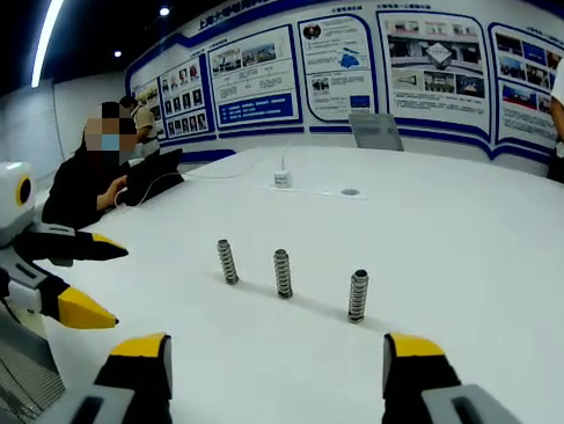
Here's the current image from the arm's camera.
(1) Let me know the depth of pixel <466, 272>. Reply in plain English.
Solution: The depth of pixel <466, 272> is 24.3 cm.
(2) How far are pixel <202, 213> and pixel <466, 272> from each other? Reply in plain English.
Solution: Measured in 3D, the distance from pixel <202, 213> to pixel <466, 272> is 50.1 cm.
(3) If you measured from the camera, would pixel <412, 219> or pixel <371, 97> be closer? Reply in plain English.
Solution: Between pixel <412, 219> and pixel <371, 97>, the lens is nearest to pixel <412, 219>.
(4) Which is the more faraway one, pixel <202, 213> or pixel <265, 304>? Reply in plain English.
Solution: Between pixel <202, 213> and pixel <265, 304>, the one lying at greater depth is pixel <202, 213>.
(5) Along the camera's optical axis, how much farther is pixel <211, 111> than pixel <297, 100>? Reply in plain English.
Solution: In this image, pixel <211, 111> is behind pixel <297, 100> by roughly 60.1 cm.
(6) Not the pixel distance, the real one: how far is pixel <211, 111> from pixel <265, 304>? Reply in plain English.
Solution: Pixel <211, 111> and pixel <265, 304> sit about 308.6 cm from each other.
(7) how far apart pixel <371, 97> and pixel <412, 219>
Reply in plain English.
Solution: Pixel <371, 97> and pixel <412, 219> sit about 190.2 cm from each other.
